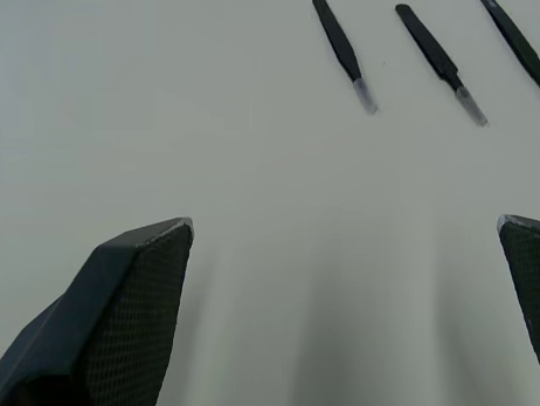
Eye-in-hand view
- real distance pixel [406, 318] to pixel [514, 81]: 13.1 centimetres
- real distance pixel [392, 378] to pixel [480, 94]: 13.1 centimetres
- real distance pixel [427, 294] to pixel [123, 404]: 8.8 centimetres
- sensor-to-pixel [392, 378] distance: 11.5 centimetres
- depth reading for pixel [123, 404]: 6.9 centimetres
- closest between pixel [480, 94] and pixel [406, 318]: pixel [406, 318]
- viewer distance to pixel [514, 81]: 19.4 centimetres
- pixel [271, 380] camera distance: 11.6 centimetres
